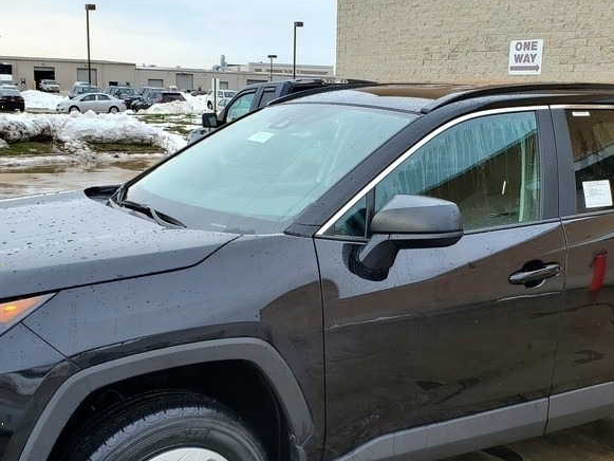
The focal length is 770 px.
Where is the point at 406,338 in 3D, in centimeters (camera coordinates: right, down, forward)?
(36, 40, 280)

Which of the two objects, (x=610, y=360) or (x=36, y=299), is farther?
(x=610, y=360)

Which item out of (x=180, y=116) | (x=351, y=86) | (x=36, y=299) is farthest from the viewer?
(x=180, y=116)

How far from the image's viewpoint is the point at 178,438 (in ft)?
7.80

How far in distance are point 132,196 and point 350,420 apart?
57.9 inches

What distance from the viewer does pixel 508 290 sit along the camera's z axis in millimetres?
3024

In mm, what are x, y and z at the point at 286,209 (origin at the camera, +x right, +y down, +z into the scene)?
(-74, -74, 2896)

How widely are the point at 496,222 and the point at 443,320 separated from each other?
0.50 metres

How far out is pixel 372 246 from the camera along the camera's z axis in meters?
2.71

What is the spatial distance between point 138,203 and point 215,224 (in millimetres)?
573

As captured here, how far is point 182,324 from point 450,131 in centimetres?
136

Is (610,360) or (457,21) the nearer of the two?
(610,360)

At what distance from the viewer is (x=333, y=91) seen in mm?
3861

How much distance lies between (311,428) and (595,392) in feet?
4.84

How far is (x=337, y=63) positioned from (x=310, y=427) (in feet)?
48.2

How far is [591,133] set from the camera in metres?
3.44

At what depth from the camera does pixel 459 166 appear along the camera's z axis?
3093 millimetres

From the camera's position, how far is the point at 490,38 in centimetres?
1315

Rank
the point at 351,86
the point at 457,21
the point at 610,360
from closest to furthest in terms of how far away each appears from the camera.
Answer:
the point at 610,360
the point at 351,86
the point at 457,21

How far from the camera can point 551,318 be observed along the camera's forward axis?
3.15 m

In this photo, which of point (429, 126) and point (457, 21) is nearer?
point (429, 126)

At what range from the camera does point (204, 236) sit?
2.68 metres

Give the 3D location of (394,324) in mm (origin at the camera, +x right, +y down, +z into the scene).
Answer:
(316, 338, 2760)
